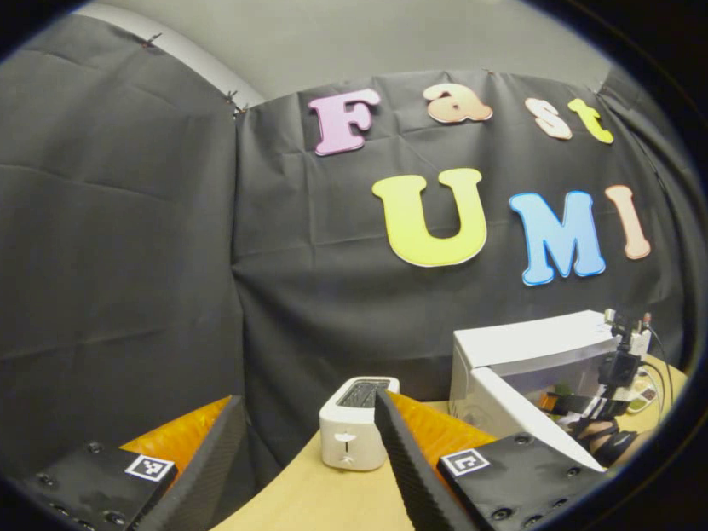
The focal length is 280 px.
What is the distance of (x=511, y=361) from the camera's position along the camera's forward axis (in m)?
0.388

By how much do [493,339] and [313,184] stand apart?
2.566 ft

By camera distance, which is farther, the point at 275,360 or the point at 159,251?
the point at 275,360

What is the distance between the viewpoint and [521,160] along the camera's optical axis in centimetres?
77.7

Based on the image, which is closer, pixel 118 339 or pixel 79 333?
pixel 79 333

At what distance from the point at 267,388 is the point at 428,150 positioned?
3.620 feet

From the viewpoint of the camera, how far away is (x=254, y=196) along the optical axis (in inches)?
36.58

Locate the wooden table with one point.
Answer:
[311, 516]

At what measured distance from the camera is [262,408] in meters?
0.836

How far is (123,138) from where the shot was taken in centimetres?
47.4

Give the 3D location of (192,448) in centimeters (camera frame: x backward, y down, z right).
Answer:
(-7.1, 8.4, -6.0)

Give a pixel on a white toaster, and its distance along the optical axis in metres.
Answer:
(354, 423), 0.416 metres

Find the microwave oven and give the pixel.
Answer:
(528,362)

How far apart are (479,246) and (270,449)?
115.5 centimetres

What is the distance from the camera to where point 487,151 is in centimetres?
80.2

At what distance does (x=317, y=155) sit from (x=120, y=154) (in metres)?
0.686

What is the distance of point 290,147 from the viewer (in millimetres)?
974

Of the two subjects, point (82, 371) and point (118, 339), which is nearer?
point (82, 371)

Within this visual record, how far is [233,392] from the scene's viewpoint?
2.333 ft

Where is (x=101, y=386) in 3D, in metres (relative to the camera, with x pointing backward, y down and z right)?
(-0.335, 0.299, -0.522)
